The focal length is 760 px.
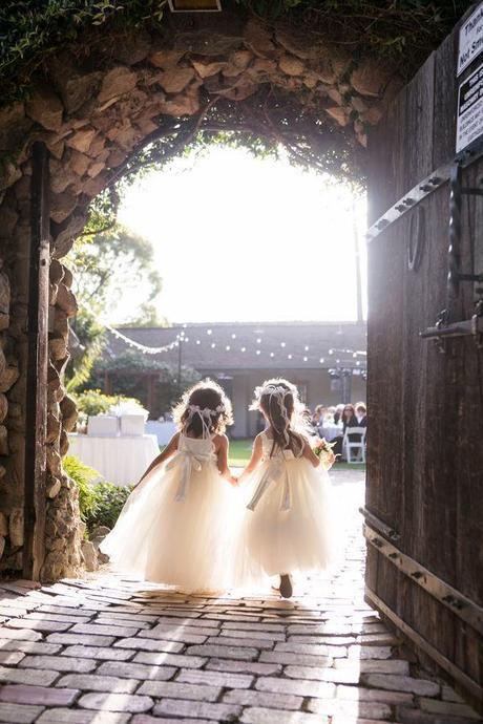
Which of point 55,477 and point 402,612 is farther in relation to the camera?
point 55,477

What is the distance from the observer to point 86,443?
9.84 metres

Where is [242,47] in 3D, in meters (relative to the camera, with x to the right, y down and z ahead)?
(0.00, -1.85, 4.46)

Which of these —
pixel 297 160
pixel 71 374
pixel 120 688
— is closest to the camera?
pixel 120 688

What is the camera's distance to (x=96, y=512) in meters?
7.50

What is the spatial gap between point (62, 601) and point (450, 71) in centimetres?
339

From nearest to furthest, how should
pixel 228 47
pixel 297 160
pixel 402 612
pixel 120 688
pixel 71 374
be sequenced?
pixel 120 688 < pixel 402 612 < pixel 228 47 < pixel 297 160 < pixel 71 374

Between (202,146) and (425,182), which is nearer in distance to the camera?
(425,182)

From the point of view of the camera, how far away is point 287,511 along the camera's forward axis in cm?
480

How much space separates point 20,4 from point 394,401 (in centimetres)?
288

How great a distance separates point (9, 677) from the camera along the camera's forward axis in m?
3.03

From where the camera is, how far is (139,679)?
3.01 metres

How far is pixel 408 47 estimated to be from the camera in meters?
3.96

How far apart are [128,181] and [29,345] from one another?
1.89 m

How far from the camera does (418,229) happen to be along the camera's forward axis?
133 inches

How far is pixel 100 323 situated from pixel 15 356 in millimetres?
15622

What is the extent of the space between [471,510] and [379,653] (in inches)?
40.8

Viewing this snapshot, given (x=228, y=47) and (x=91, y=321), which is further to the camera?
(x=91, y=321)

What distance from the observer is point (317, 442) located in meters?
5.52

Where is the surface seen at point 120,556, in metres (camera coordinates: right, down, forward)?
(-0.79, 1.27, 4.97)

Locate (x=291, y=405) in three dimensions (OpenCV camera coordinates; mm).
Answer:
(343, 300, 5234)

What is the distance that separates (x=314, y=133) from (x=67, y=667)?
3.92 meters

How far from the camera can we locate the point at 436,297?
3.14 meters
